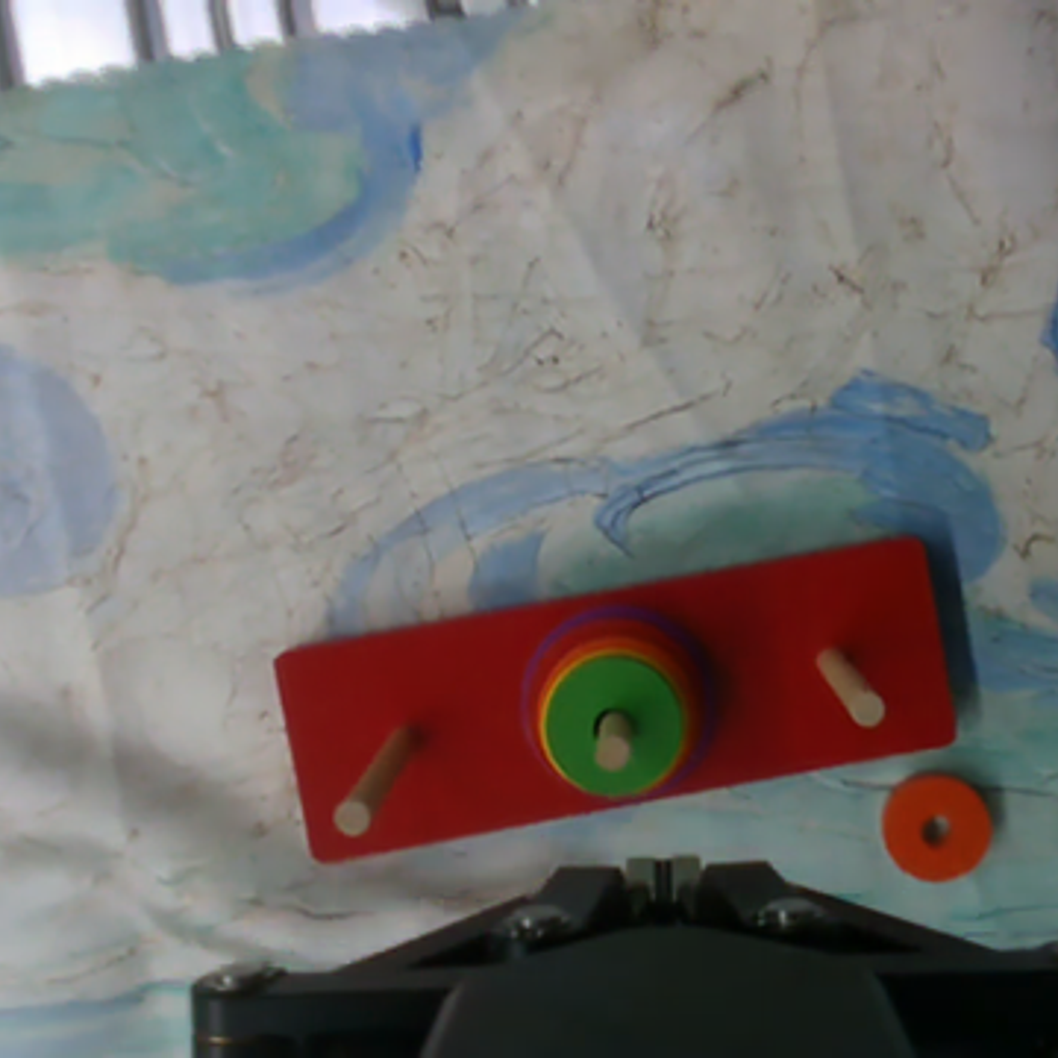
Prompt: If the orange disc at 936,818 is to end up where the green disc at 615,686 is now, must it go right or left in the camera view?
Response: left

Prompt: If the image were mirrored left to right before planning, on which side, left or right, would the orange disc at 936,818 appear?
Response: left

